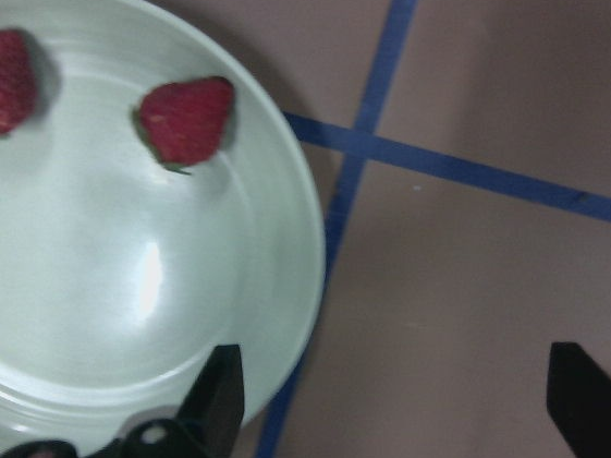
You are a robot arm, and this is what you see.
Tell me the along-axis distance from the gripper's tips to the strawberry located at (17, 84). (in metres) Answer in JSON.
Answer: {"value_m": 0.027}
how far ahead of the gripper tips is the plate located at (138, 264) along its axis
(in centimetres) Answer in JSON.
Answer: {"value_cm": 5.0}
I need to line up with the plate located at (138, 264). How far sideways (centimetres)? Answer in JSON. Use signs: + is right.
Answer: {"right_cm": -10.1}
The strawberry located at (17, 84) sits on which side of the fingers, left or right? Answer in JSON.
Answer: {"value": "left"}
